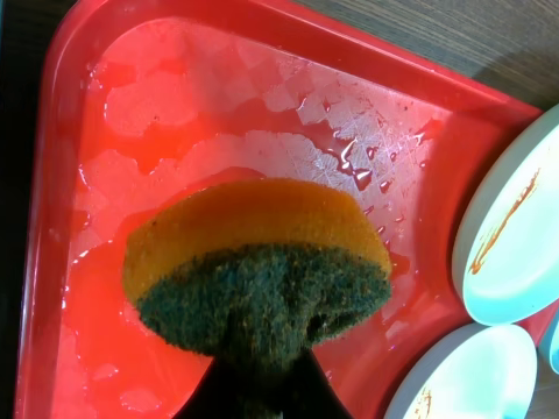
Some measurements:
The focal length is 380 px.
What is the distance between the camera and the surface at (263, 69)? I'd estimate 15.6 cm.
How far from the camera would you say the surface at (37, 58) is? It's about 12.0 cm away.
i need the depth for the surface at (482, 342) Its depth is about 31.1 cm.
